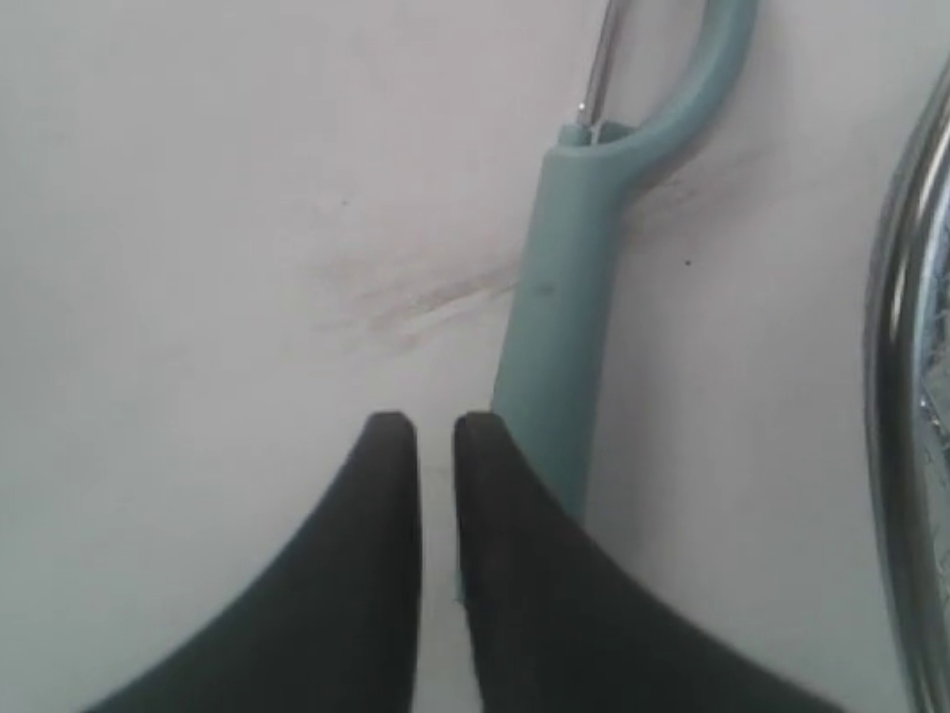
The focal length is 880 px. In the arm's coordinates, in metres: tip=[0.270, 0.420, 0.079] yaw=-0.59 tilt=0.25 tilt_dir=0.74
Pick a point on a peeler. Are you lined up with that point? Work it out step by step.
Peeler: at (565, 303)
Spot straight below the gripper: (403, 370)
Error right in the image: about 0.030 m
Error up in the image: about 0.018 m
Image right, in the arm's axes = (cos(yaw), sin(yaw)) = (cos(-0.59), sin(-0.59)) = (0.831, -0.556)
Image up, in the arm's axes = (-sin(yaw), cos(yaw)) = (0.556, 0.831)
Move = error right * image right + error up * image up = 0.030 * (0.831, -0.556) + 0.018 * (0.556, 0.831) = (0.035, -0.002) m
Goal = tip + move = (0.270, 0.420) + (0.035, -0.002) = (0.305, 0.418) m
Length of the move = sqrt(0.035^2 + (-0.002)^2) = 0.035 m
Lined up (within 0.02 m)? 0.035 >= 0.02, so no
